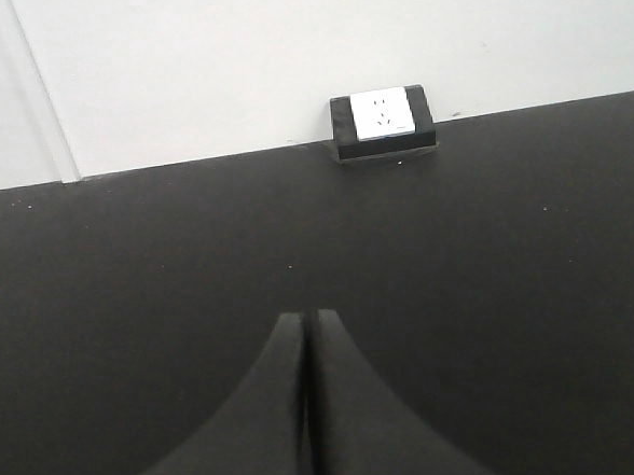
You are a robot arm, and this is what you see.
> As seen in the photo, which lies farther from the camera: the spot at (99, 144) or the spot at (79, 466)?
Depth comparison of the spot at (99, 144) and the spot at (79, 466): the farther is the spot at (99, 144).
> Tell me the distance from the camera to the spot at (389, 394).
Measured from the camera, the spot at (389, 394) is 8.1 cm away.
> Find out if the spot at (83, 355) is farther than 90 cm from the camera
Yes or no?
No
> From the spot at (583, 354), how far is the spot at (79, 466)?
Straight-line distance, the spot at (583, 354) to the spot at (79, 466): 38.4 cm.
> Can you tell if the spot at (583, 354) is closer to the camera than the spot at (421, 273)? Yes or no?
Yes
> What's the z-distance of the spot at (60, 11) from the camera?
From the viewpoint of this photo, the spot at (60, 11) is 72.5 cm away.
